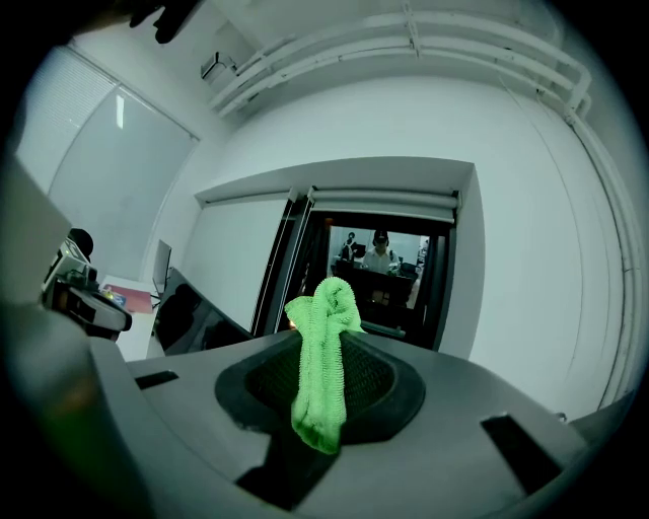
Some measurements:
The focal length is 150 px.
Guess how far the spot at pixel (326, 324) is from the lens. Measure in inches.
The spot at pixel (326, 324) sits about 3.6 inches away.
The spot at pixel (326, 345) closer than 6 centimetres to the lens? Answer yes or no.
No
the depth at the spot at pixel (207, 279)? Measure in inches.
39.6 inches or so.
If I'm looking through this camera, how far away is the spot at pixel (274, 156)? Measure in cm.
It's 78.2 centimetres away.
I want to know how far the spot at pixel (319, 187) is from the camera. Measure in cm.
About 78.5 centimetres.
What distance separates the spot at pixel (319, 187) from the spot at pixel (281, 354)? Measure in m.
Somewhere around 0.833 metres.
